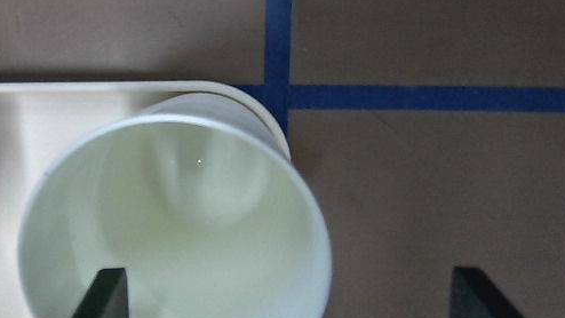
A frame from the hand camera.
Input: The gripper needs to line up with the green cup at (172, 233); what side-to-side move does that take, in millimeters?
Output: 45 millimeters to the left
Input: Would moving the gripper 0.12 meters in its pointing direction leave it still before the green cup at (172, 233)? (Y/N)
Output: N
